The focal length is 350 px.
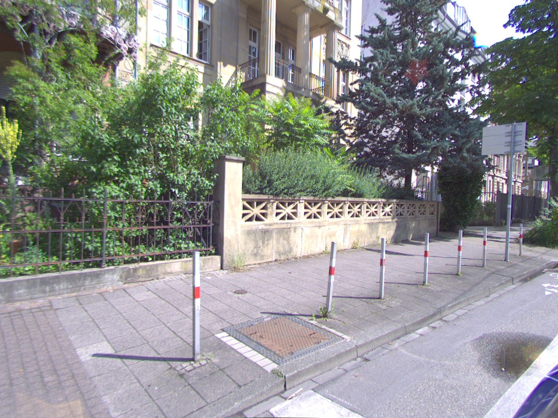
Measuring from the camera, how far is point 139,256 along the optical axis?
5467mm

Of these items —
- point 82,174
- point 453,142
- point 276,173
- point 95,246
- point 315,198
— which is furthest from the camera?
point 453,142

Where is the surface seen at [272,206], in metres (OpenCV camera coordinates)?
(-0.15, -0.05, 7.34)

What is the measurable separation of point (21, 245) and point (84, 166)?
4.76ft

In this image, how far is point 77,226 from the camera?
5.39 m

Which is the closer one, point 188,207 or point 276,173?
point 188,207

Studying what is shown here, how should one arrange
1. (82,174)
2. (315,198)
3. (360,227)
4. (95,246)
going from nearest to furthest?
1. (95,246)
2. (82,174)
3. (315,198)
4. (360,227)

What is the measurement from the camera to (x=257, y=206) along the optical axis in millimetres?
7130

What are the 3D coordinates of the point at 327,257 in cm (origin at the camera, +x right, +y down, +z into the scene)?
(112, 108, 796)

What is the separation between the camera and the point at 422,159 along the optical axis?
11.3m

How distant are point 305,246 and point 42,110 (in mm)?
6267

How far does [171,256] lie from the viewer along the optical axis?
592cm

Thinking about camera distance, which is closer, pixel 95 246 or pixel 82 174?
pixel 95 246

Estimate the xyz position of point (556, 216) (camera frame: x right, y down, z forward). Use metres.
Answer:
(10.76, 0.27, 13.47)

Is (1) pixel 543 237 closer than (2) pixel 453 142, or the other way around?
(2) pixel 453 142

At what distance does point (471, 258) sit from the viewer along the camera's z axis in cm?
890

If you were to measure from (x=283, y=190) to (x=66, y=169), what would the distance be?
4144 millimetres

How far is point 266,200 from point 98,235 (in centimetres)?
324

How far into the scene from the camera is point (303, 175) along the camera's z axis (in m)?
8.38

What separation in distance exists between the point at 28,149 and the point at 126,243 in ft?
13.0

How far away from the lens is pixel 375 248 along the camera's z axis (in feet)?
32.0

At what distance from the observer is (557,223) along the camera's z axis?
43.7 feet

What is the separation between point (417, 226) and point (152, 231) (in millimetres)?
9812
